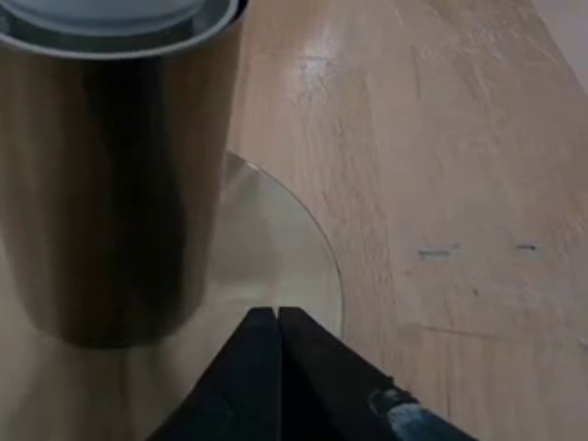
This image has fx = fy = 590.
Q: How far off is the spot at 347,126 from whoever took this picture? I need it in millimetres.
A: Roughly 247 mm from the viewpoint.
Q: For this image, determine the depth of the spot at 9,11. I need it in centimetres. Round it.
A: Roughly 9 cm.
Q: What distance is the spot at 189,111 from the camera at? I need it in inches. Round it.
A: The depth is 4 in.
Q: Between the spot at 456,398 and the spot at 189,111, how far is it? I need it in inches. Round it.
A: ~4 in
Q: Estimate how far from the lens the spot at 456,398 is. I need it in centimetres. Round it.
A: The depth is 17 cm.
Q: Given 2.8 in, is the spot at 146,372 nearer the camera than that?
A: Nope
